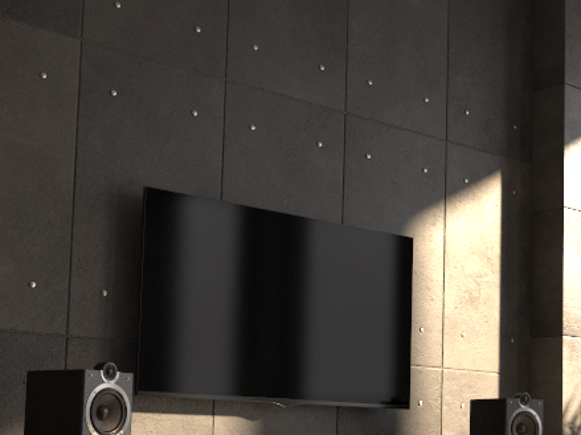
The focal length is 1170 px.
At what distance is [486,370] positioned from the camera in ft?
17.0

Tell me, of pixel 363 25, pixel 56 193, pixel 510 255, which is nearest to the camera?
pixel 56 193

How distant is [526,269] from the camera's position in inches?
214

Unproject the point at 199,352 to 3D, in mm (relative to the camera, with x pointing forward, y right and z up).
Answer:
(4187, -322, -480)

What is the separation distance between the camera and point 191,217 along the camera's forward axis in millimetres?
4248

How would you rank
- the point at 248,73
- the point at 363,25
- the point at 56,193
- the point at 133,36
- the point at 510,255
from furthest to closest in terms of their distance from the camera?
1. the point at 510,255
2. the point at 363,25
3. the point at 248,73
4. the point at 133,36
5. the point at 56,193

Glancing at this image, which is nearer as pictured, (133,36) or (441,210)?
(133,36)

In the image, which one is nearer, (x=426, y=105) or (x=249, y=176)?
(x=249, y=176)

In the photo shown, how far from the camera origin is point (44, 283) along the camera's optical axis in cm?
397

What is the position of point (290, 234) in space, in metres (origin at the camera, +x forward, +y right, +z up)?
(4.51, 0.00, -0.07)

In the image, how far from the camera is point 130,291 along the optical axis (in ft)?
13.6

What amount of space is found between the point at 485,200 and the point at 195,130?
1.55 m

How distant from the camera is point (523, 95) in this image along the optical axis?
18.3 ft

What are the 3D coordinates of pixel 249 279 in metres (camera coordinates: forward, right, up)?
(4.36, -0.15, -0.23)

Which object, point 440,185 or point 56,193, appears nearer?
point 56,193

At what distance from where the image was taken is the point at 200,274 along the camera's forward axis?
13.9 ft

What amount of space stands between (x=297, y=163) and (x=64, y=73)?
3.26ft

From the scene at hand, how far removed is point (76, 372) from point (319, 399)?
128 centimetres

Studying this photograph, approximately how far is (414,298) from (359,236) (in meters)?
0.45

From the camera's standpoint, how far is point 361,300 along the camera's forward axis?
15.3 feet

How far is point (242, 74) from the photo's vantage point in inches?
180

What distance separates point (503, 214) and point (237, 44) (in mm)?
1561

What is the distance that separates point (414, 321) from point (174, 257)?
125 cm
